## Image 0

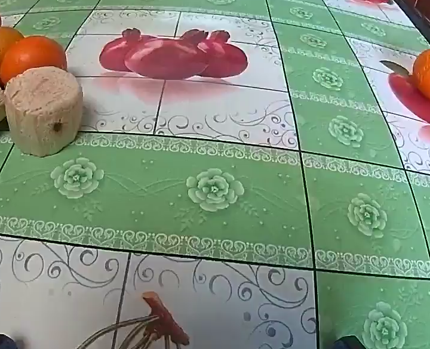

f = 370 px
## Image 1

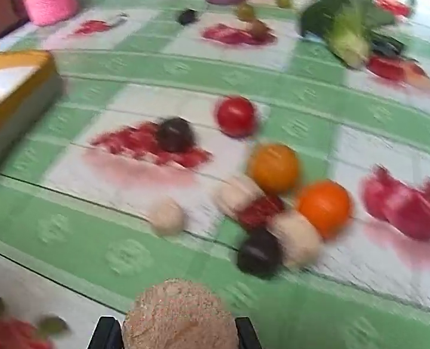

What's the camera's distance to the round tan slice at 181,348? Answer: 92 mm
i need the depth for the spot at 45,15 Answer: 482 mm
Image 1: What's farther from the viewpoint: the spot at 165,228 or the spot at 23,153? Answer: the spot at 23,153
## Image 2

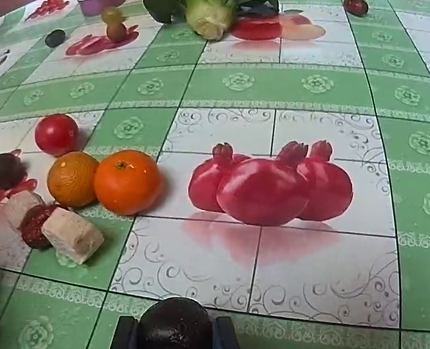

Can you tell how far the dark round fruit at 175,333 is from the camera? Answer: 107 mm
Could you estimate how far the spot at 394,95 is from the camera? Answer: 236 mm
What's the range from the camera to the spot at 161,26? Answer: 374 mm
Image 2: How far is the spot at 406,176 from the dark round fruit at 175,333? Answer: 151 mm
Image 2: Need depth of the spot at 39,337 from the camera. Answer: 148 mm
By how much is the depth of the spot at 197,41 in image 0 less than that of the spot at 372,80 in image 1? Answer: 111 mm
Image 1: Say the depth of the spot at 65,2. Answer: 484 mm
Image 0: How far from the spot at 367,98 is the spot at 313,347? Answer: 154 mm
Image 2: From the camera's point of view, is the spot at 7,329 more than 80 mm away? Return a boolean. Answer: true
